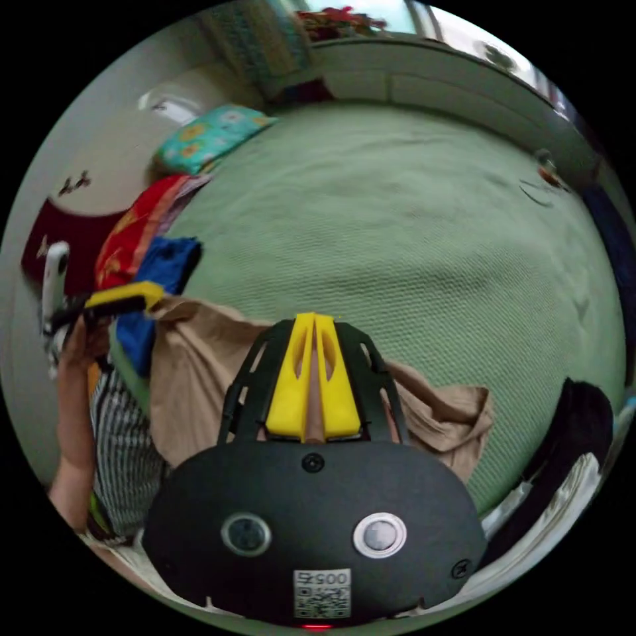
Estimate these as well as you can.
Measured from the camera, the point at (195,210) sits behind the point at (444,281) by 219 mm.
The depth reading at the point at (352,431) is 61 mm.
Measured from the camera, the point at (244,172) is 436 mm away.
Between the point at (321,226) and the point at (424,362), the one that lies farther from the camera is the point at (321,226).
